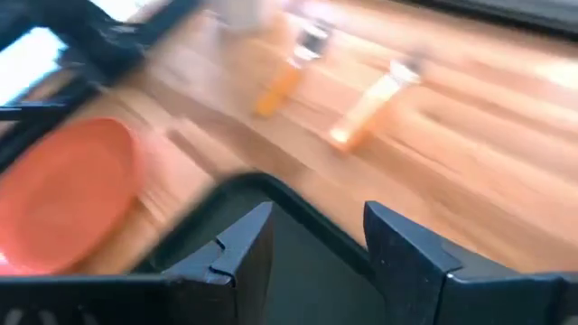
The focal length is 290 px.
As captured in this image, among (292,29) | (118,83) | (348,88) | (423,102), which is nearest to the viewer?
(423,102)

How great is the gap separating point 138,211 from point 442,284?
0.430 meters

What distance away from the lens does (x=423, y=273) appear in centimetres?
6.7

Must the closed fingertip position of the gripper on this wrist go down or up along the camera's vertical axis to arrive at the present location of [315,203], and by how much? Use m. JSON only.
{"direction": "down", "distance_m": 0.029}

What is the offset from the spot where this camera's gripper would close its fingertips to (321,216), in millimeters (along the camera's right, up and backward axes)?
(22, -42, -226)

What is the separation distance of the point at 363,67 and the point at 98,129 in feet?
1.476

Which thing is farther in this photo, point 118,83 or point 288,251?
point 118,83

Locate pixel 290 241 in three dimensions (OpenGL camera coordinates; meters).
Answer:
(-0.002, -0.088, -0.332)

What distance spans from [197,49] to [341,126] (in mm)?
350

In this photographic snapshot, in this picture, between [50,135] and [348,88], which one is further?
[50,135]

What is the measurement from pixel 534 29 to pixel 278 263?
0.440 meters

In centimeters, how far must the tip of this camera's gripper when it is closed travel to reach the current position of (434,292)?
5.2

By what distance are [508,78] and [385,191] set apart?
8.49 inches

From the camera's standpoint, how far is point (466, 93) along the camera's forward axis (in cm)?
36.5

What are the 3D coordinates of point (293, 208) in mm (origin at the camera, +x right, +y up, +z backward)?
(2, -54, -347)

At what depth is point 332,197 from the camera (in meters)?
0.345

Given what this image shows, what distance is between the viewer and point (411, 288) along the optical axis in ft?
0.237

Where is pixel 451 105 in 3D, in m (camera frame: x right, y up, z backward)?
(0.198, 0.073, -0.363)

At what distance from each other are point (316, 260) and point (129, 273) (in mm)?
235

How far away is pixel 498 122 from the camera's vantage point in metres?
0.336

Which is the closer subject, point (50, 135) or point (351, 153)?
point (351, 153)

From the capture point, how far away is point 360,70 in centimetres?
42.9

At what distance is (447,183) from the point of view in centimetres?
31.8

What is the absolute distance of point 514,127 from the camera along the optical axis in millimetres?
328

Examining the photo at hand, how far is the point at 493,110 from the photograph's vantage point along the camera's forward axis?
0.345 metres

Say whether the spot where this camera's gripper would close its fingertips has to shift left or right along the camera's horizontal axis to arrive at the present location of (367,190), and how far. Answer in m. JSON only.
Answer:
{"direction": "right", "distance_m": 0.076}

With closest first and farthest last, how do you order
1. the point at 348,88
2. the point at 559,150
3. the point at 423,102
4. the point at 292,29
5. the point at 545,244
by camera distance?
the point at 545,244 < the point at 559,150 < the point at 423,102 < the point at 348,88 < the point at 292,29
